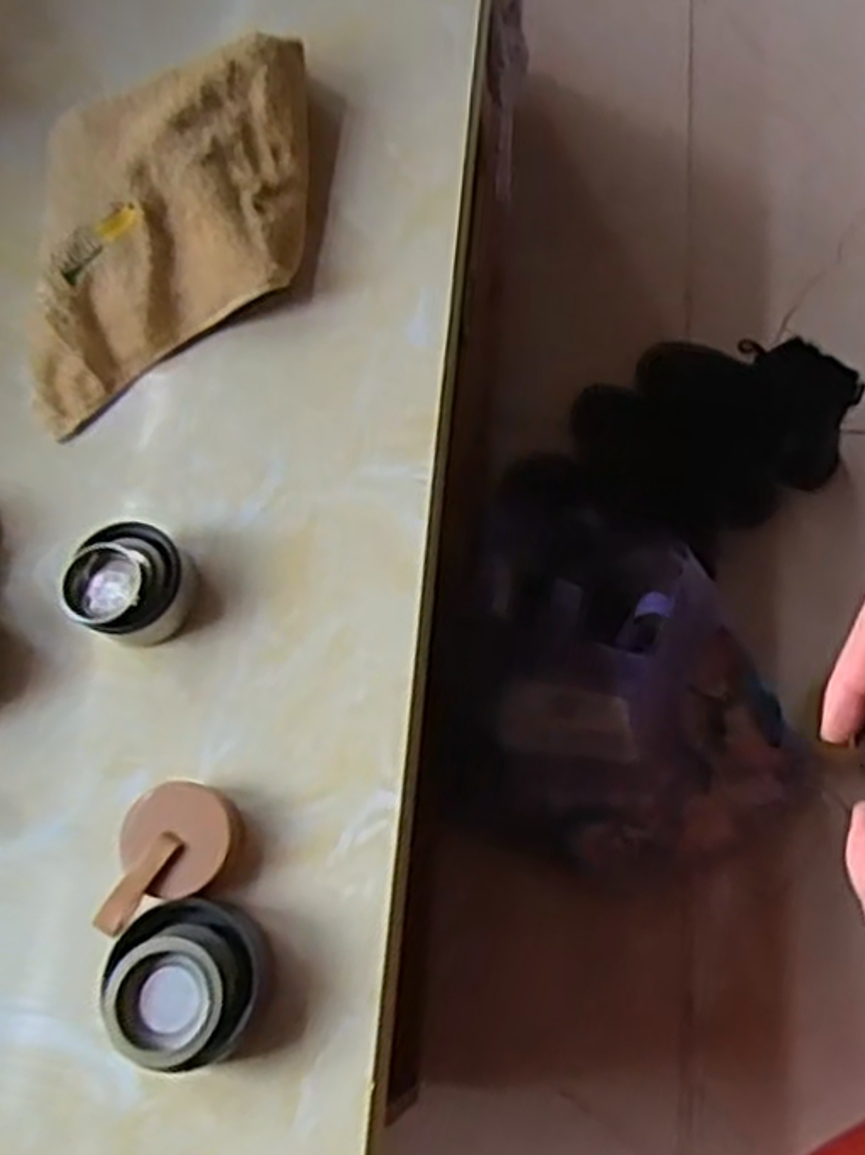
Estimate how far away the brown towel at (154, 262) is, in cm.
69.7
